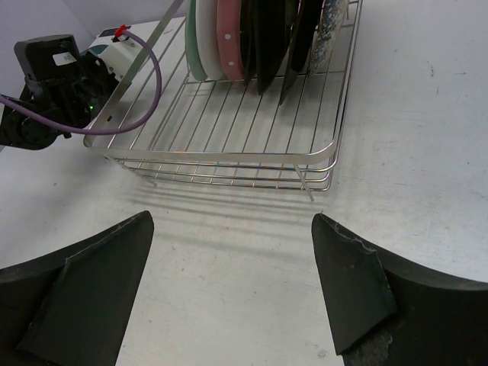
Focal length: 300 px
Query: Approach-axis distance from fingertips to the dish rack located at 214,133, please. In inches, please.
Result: 10.9 inches.
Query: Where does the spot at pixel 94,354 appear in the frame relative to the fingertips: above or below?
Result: Below.
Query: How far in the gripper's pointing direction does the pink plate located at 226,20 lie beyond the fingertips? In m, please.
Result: 0.301 meters.
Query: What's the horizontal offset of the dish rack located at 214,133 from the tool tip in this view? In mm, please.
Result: 41 millimeters left.
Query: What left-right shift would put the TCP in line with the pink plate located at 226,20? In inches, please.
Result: 0.7 inches left.
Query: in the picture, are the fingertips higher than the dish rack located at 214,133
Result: No.
